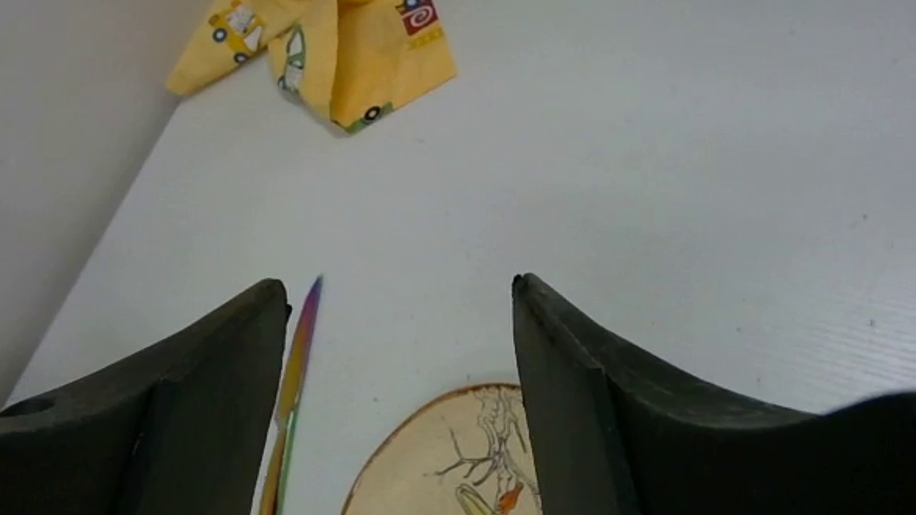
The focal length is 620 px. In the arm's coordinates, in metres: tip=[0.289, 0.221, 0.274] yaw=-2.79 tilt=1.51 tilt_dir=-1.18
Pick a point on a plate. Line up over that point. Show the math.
Plate: pixel (442, 504)
Where the gripper would land: (647, 485)
Offset right in the picture ≈ -0.117 m
Offset up in the picture ≈ 0.000 m
Picture right, in the arm's axes = (cos(yaw), sin(yaw)) = (cos(-2.79), sin(-2.79)) = (-0.939, -0.344)
Picture up, in the arm's axes = (-sin(yaw), cos(yaw)) = (0.344, -0.939)
Move = offset right * picture right + offset up * picture up = -0.117 * (-0.939, -0.344) + 0.000 * (0.344, -0.939) = (0.110, 0.040) m
Goal = tip + move = (0.289, 0.221) + (0.110, 0.040) = (0.399, 0.261) m
Length of the move = sqrt(0.110^2 + 0.040^2) = 0.117 m
Lined up before moving (within 0.02 m)? 0.117 >= 0.02, so no
